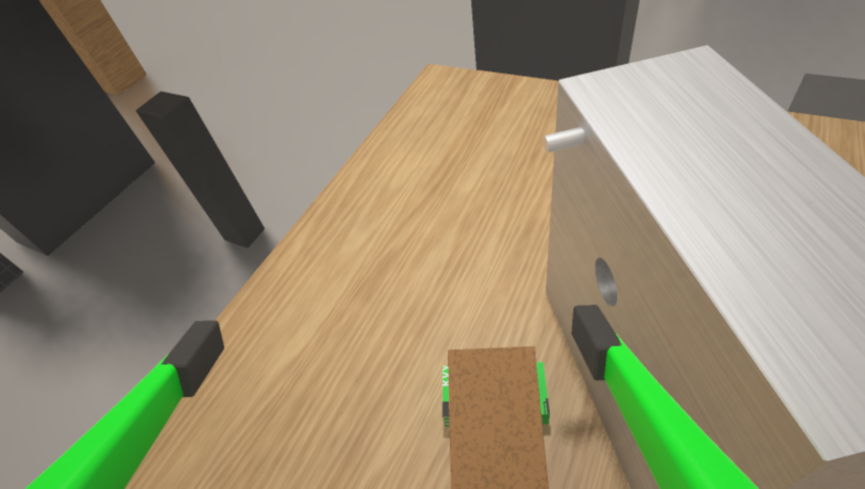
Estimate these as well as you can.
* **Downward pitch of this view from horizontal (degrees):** 49 deg
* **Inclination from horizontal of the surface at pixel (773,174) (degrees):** 0 deg
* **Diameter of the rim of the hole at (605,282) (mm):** 23 mm
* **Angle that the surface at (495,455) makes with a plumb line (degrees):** 75 deg
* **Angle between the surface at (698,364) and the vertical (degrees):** 0 deg
